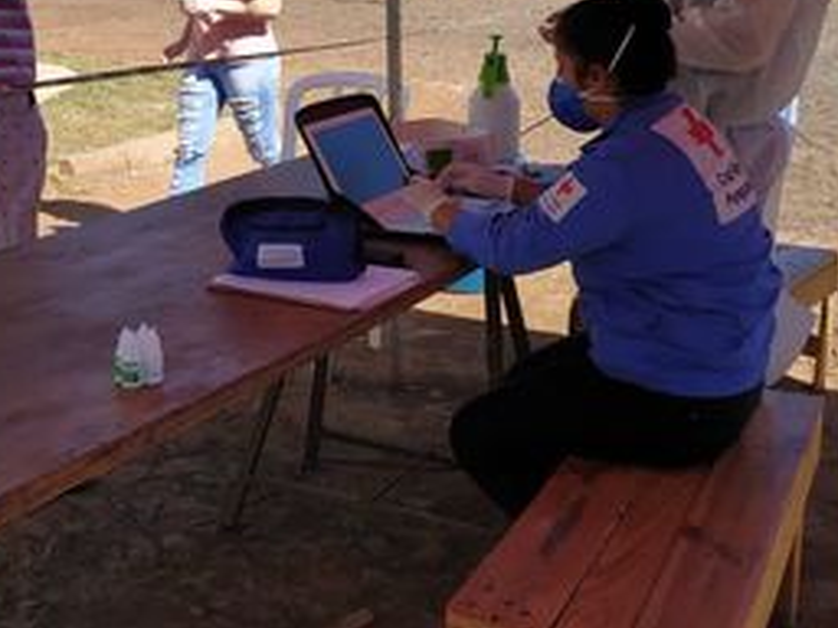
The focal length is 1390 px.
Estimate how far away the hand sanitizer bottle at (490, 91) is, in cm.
401.2
